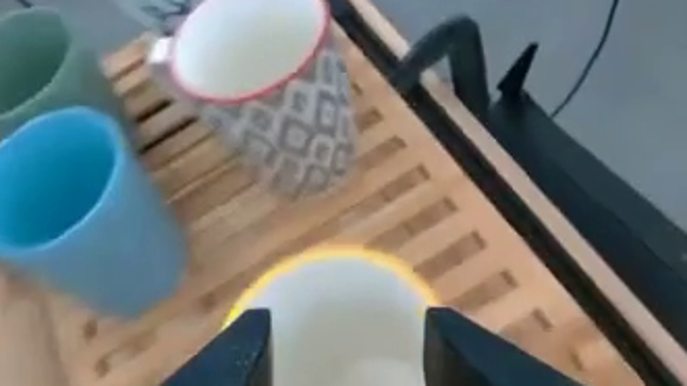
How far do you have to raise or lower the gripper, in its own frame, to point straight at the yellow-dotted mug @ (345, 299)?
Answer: 68 mm down.
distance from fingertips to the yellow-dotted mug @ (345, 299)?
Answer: 159 mm.
